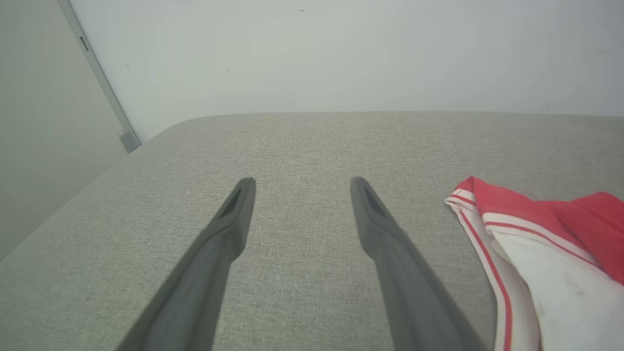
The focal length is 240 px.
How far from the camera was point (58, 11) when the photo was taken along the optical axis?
1.787 ft

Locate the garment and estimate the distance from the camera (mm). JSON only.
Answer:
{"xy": [553, 264], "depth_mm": 151}

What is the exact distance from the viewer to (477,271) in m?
0.178

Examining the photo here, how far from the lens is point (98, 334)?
17.2 cm

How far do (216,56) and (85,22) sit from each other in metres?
0.381

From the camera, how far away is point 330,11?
20.00 inches

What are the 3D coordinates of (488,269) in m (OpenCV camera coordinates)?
(0.132, 0.070, 0.177)

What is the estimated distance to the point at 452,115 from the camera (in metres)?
0.392

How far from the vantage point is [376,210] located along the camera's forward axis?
0.086 meters

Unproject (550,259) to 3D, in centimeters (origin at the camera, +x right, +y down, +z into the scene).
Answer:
(15.9, 5.6, 15.4)

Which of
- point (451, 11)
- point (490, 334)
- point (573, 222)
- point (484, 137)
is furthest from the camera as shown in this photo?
point (451, 11)

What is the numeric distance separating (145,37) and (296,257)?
2.394 feet

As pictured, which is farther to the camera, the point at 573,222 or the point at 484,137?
the point at 484,137

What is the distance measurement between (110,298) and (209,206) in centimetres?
10.9

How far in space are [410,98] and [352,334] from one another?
22.48 inches

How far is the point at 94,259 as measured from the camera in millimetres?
221

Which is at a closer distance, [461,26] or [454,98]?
[461,26]

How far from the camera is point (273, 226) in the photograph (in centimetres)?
22.8
